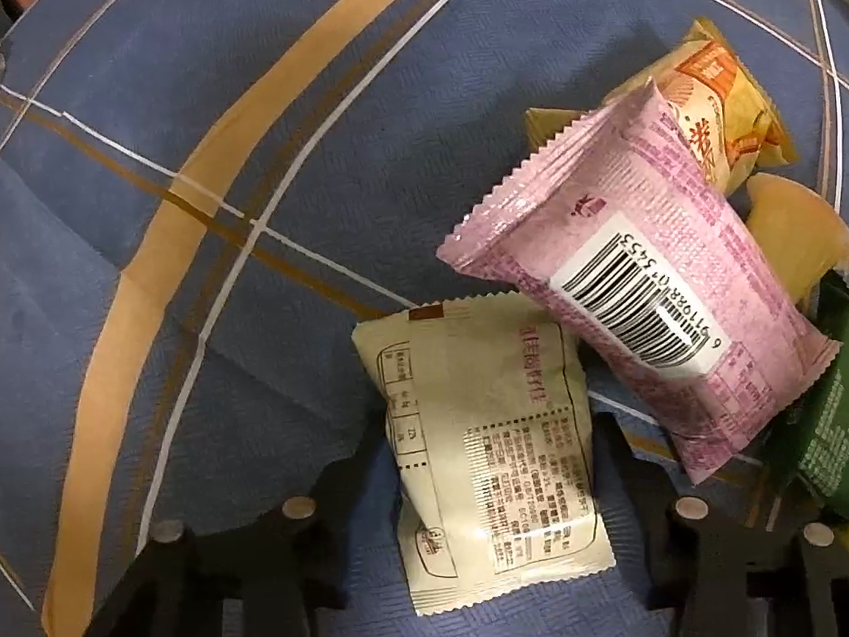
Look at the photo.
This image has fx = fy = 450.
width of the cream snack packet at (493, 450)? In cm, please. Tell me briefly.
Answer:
Around 5 centimeters, I'd say.
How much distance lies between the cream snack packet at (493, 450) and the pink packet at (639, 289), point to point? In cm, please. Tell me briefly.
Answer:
Somewhere around 5 centimeters.
